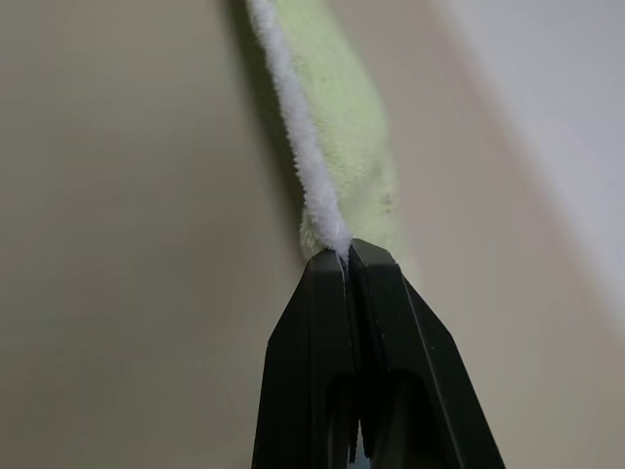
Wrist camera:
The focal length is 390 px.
What's the camera's distance to pixel [337, 227]?
Options: 0.052m | 0.089m | 0.031m | 0.018m
Answer: 0.089m
Tell me the distance from the viewpoint to pixel [312, 333].
Options: 0.036m | 0.110m | 0.063m
Answer: 0.063m
How much distance lies between pixel [428, 352] and pixel [382, 433], point to point (metres)?
Answer: 0.016m
